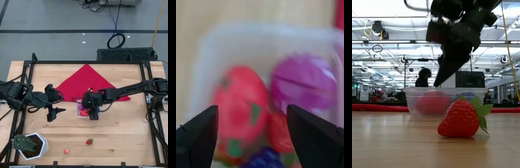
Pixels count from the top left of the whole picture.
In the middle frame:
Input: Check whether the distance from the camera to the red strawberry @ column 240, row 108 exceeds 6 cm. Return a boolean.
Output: True
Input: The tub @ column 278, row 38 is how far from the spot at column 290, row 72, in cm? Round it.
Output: 6 cm
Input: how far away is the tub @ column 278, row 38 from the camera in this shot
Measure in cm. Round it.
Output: 19 cm
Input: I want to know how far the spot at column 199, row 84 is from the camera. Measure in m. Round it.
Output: 0.18 m
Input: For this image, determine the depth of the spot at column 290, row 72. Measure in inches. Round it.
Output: 6 in
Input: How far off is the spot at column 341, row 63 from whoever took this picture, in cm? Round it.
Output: 19 cm
